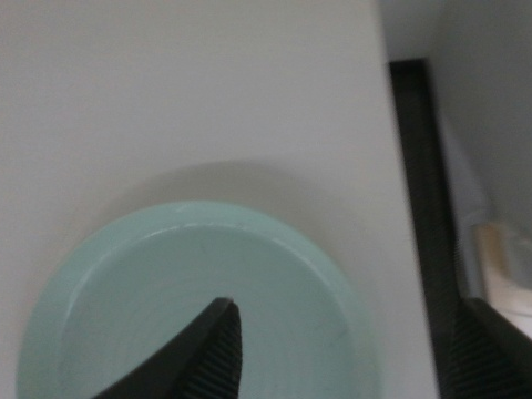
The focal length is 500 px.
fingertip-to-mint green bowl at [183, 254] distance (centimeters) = 17.8
